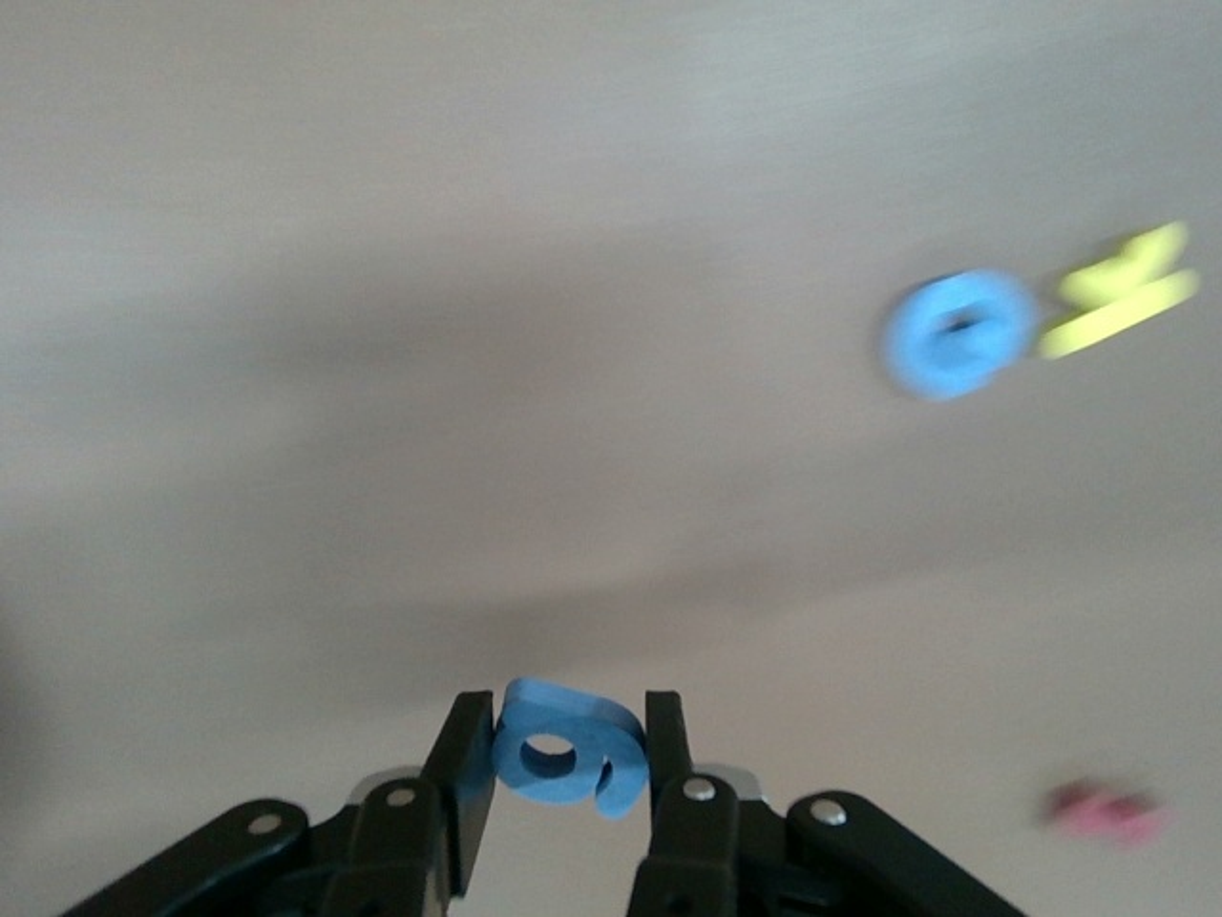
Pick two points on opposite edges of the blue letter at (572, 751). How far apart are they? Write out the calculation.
True size: about 2.3 cm
Opposite edges: (560, 802), (586, 695)
Size in the image = sqrt((586 - 560)^2 + (802 - 695)^2) = 110 px
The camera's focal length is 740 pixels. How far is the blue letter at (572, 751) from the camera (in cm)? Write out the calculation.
Depth = focal length * true size / size in the image = 740 * 2.3 / 110 = 15.5 cm
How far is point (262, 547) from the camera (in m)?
0.218
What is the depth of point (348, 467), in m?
0.211
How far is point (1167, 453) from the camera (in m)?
0.217
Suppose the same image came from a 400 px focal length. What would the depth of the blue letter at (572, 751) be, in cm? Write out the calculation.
Depth = focal length * true size / size in the image = 400 * 2.3 / 110 = 8.4 cm
